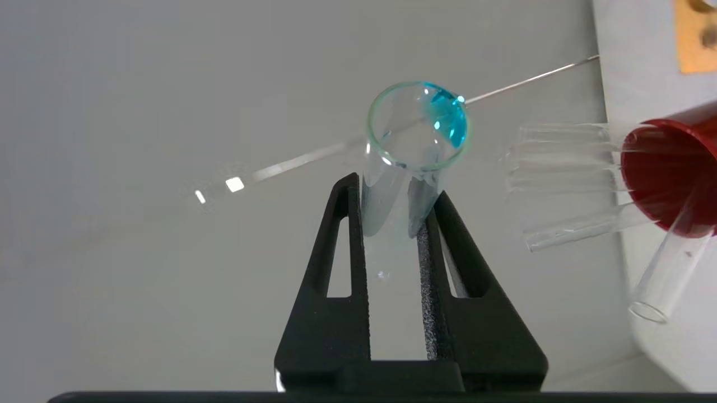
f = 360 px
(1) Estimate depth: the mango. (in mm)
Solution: I don't see a mango.
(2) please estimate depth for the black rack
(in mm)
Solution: I can't answer that: there isn't a black rack in the photo.
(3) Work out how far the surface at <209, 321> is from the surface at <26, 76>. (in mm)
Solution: 329 millimeters
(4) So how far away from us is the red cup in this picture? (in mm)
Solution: 260 millimeters
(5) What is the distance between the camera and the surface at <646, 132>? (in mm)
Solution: 239 millimeters
